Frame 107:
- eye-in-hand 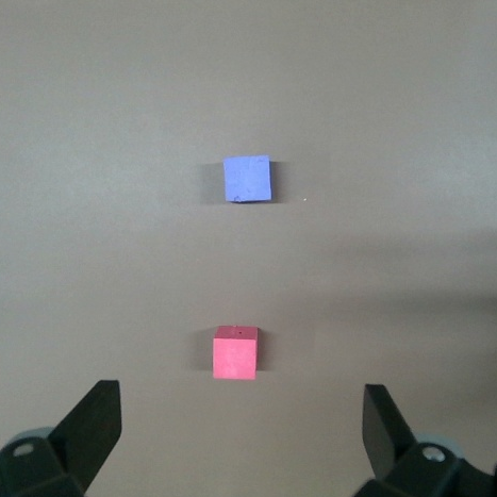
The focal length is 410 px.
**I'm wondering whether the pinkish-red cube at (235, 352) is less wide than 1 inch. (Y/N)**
N.

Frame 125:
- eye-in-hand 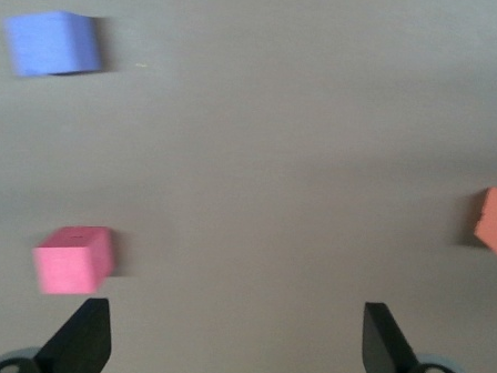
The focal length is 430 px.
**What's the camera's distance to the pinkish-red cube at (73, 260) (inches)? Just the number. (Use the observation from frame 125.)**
19.3

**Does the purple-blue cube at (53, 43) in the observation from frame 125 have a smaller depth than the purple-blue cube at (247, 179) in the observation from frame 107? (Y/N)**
Y.

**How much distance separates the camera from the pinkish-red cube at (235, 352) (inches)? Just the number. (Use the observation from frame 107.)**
22.9

